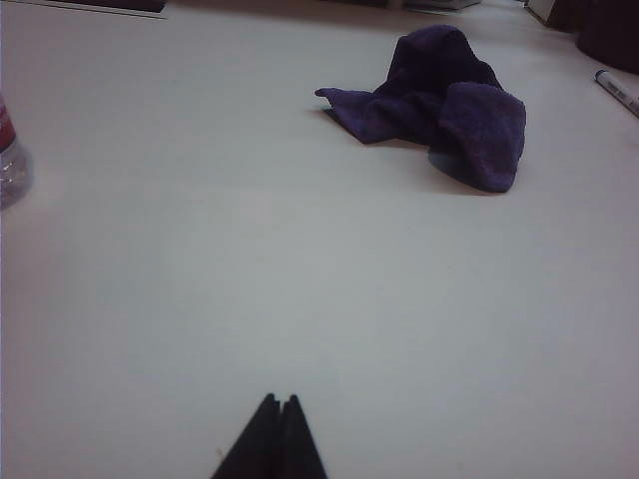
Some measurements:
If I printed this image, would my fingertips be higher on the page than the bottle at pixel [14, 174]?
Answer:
No.
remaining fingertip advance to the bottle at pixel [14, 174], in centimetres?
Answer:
19.6 cm.
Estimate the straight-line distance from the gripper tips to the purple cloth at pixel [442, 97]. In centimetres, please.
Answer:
35.8 cm.
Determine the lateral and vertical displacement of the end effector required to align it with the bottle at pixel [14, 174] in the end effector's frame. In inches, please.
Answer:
Left 7.4 in; down 1.3 in.
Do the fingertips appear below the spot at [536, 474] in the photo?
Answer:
No.
